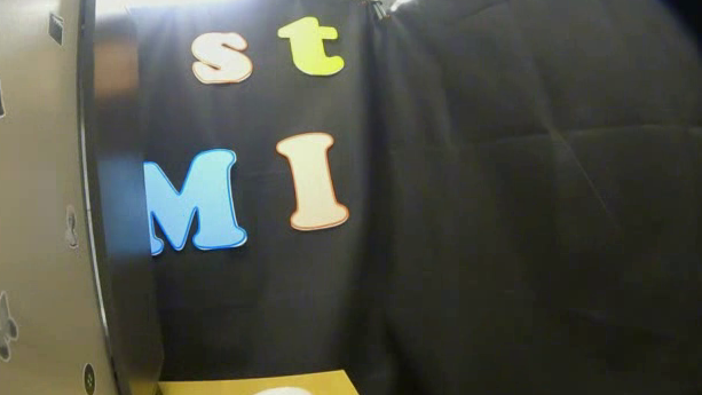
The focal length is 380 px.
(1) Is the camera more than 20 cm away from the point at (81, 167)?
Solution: Yep.
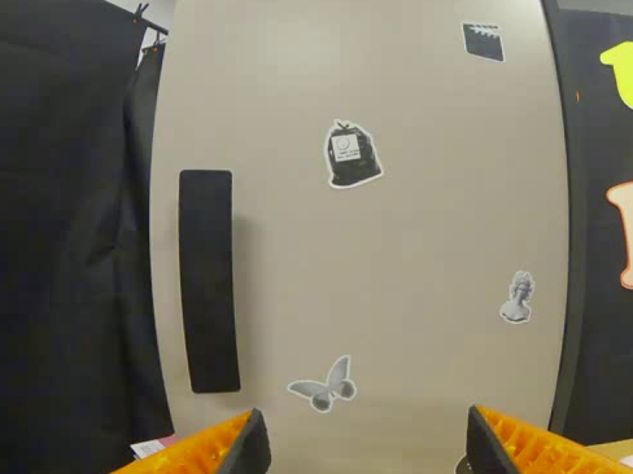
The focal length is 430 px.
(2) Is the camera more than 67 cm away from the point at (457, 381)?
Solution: Nope.
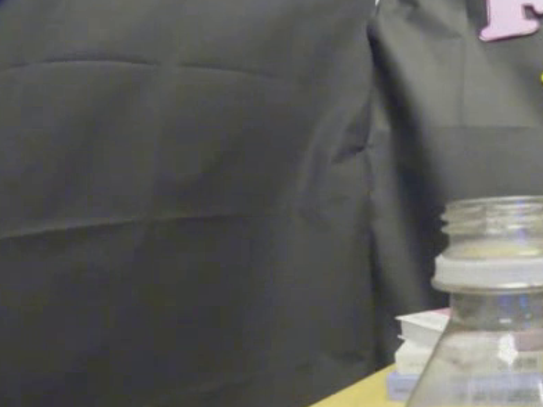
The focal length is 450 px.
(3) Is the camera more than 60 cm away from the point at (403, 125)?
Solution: Yep.
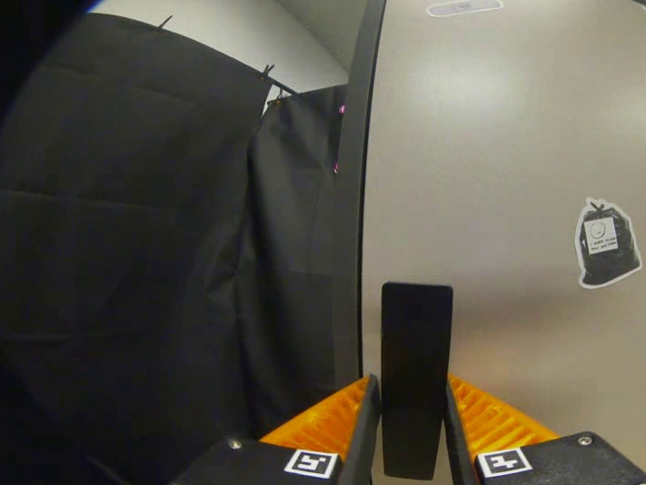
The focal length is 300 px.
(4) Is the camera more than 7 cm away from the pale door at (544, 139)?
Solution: Yep.
